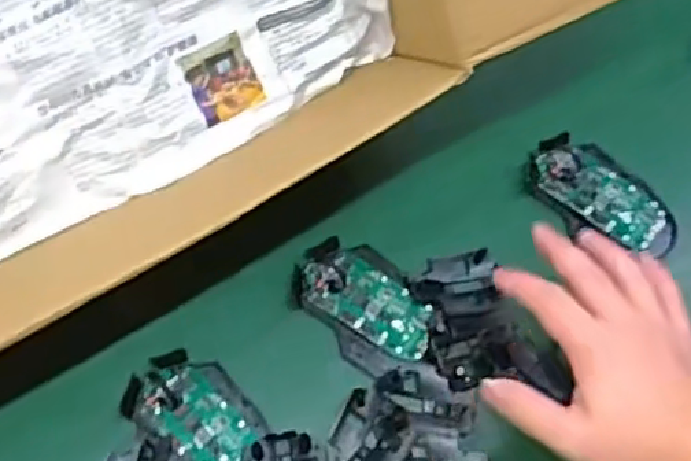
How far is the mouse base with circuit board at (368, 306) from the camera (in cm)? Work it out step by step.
Endpoints: (308, 249), (426, 367)
Actual size ≈ 11.5 cm
Apparent size = √((426 - 308)² + (367 - 249)²) = 167 px
Focal length ≈ 860 px
Distance from the camera = focal length × actual size / apparent size = 860 × 11.5 / 167 = 59.2 cm
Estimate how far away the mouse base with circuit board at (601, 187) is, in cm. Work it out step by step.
Endpoints: (532, 150), (668, 253)
Actual size ≈ 12.5 cm
Apparent size = √((668 - 532)² + (253 - 150)²) = 171 px
Distance from the camera = focal length × actual size / apparent size = 860 × 12.5 / 171 = 62.9 cm
